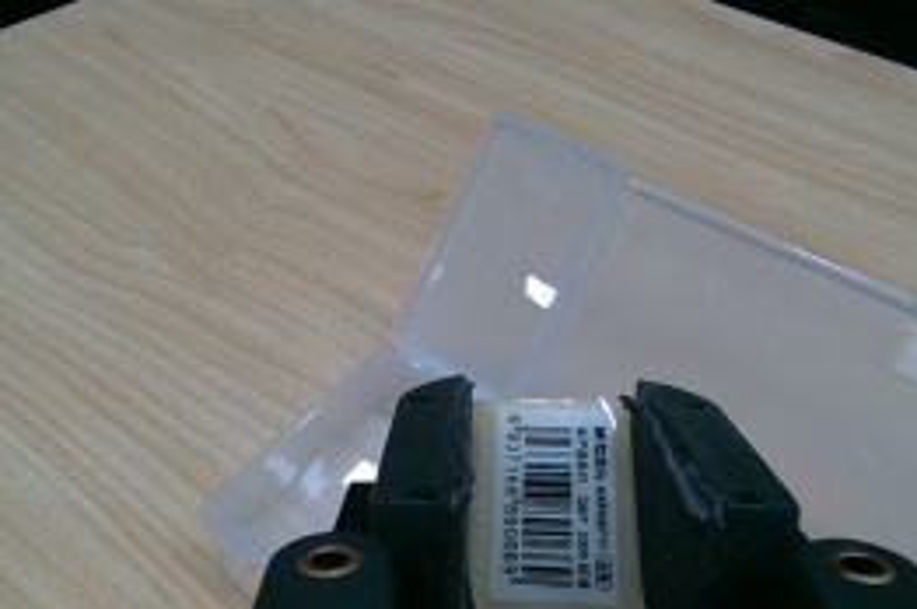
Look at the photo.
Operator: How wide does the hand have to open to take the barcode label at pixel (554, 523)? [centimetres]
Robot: approximately 1.5 centimetres
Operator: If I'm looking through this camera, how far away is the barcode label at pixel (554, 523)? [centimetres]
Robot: approximately 9.5 centimetres
